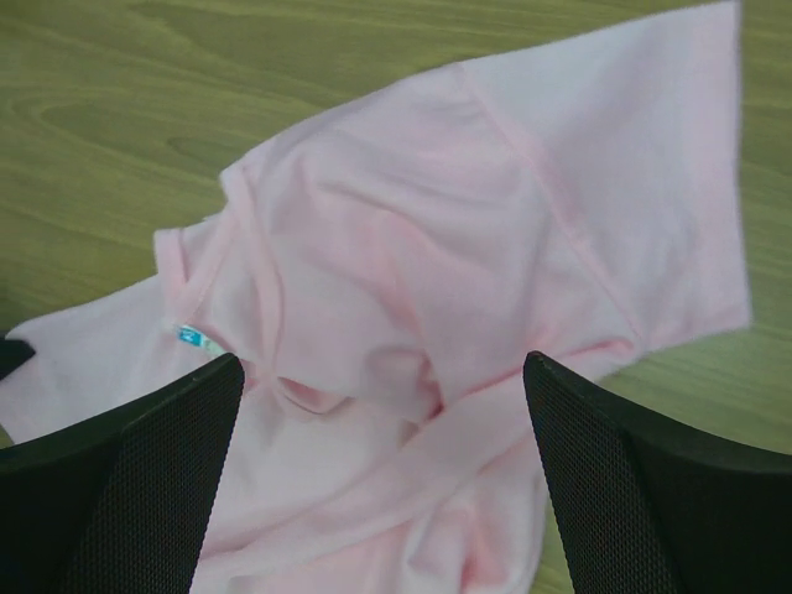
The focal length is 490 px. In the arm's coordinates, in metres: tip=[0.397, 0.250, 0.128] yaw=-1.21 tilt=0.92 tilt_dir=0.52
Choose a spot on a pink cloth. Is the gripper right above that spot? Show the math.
Pink cloth: at (485, 210)
Going straight down, the gripper lands at: (419, 348)
Offset right in the image ≈ 0.031 m
Offset up in the image ≈ 0.060 m
Image right, in the arm's axes = (cos(yaw), sin(yaw)) = (cos(-1.21), sin(-1.21)) = (0.353, -0.936)
Image up, in the arm's axes = (-sin(yaw), cos(yaw)) = (0.936, 0.353)
Move = offset right × image right + offset up × image up = 0.031 × (0.353, -0.936) + 0.060 × (0.936, 0.353) = (0.067, -0.008) m
Goal = tip + move = (0.397, 0.250) + (0.067, -0.008) = (0.464, 0.242) m
Distance to move = √(0.067² + (-0.008)²) = 0.067 m
Lined up (within 0.02 m)? 0.067 ≥ 0.02, so no
